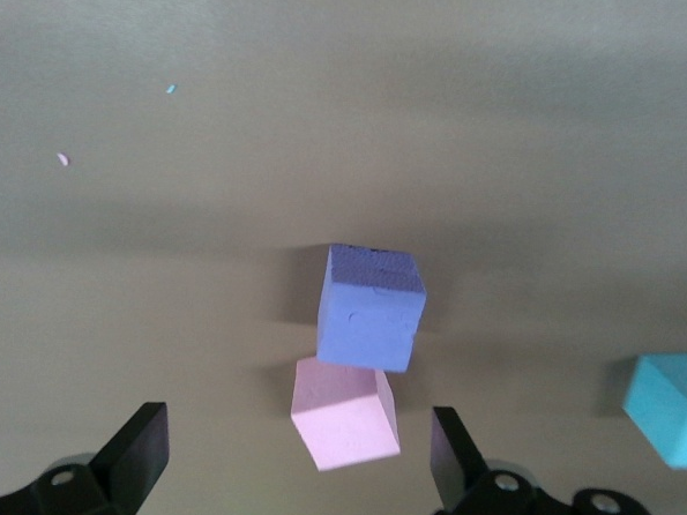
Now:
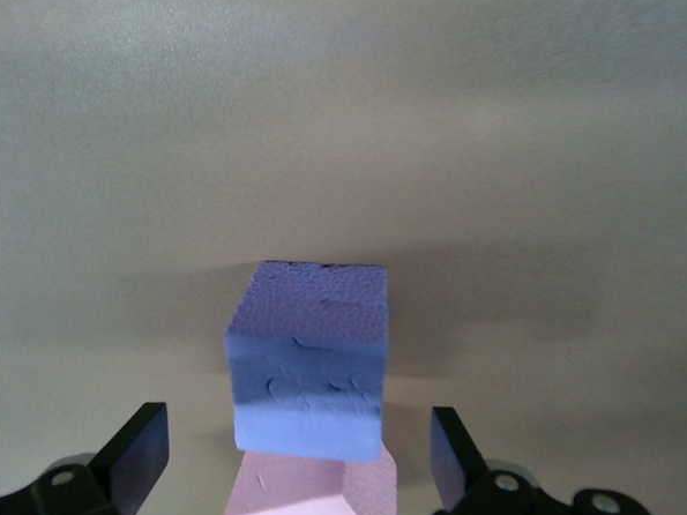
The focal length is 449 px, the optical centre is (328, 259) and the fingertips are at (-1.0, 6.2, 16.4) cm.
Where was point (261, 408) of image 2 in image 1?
[341, 331]
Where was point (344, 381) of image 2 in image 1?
[397, 316]
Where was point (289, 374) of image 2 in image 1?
[364, 310]
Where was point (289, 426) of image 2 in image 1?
[355, 345]
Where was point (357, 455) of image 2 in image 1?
[393, 365]
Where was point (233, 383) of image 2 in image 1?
[328, 315]
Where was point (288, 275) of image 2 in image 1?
[353, 253]
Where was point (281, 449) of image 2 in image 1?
[345, 360]
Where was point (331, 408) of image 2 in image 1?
[385, 333]
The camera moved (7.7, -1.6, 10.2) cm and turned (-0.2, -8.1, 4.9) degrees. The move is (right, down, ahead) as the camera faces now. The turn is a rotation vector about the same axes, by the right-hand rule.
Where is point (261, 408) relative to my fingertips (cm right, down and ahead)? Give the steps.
In image 1: (341, 331)
Lens distortion: small
Corrected for the turn = (341, 331) rotated by (0.2, 8.1, -4.9) degrees = (411, 326)
Shift in x = 411 - 261 = 150 px
Pixels from centre = 411 - 328 = 83 px
Depth = (focal length · move right - pixels from centre · move ahead) / shift = (449 · 7.7 - 83 · 10.2) / 150 = (3457.3 - 846.6) / 150 = 2610.7 / 150 = 17.4 cm
Right of the camera = (x - centre x) · depth / focal length = (261 - 328) · 17.4 / 449 = -2.6 cm
Down from the camera = (y - centre y) · depth / focal length = (408 - 259) · 17.4 / 449 = 5.8 cm
Offset = (right, down, depth) - fingertips = (-2.6, 5.8, 17.4) - (-1.0, 6.2, 16.4) = (-1.6, -0.4, 1.0) cm
If I closed now, would that point be between the fingertips? maybe
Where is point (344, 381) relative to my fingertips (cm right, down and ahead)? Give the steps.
In image 1: (397, 316)
Lens distortion: small
Corrected for the turn = (397, 316) rotated by (0.2, 8.1, -4.9) degrees = (469, 307)
Shift in x = 469 - 344 = 125 px
Pixels from centre = 469 - 328 = 141 px
Depth = (focal length · move right - pixels from centre · move ahead) / shift = (449 · 7.7 - 141 · 10.2) / 125 = (3457.3 - 1438.2) / 125 = 2019.1 / 125 = 16.2 cm
Right of the camera = (x - centre x) · depth / focal length = (344 - 328) · 16.2 / 449 = 0.6 cm
Down from the camera = (y - centre y) · depth / focal length = (381 - 259) · 16.2 / 449 = 4.4 cm
Offset = (right, down, depth) - fingertips = (0.6, 4.4, 16.2) - (-1.0, 6.2, 16.4) = (1.6, -1.8, -0.2) cm
If I closed now, would that point be between the fingertips? maybe
